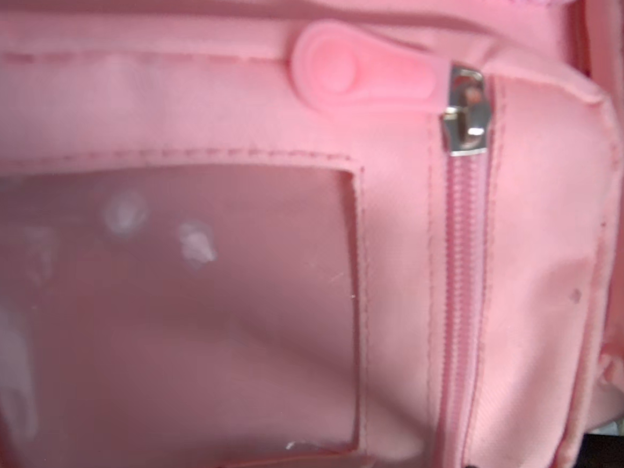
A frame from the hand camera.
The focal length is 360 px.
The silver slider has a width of 0.01 meters.
